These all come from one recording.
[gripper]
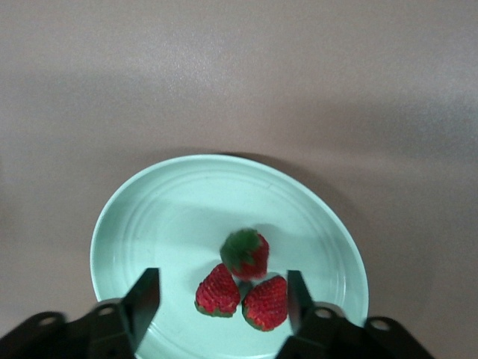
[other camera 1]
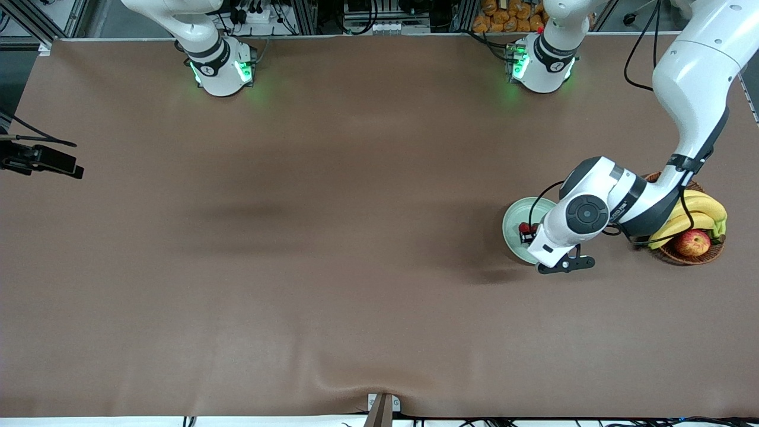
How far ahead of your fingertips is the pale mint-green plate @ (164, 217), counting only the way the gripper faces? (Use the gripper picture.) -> 5.7 cm
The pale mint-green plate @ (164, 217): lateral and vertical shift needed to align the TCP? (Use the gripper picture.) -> 4.8 cm left, 3.1 cm up
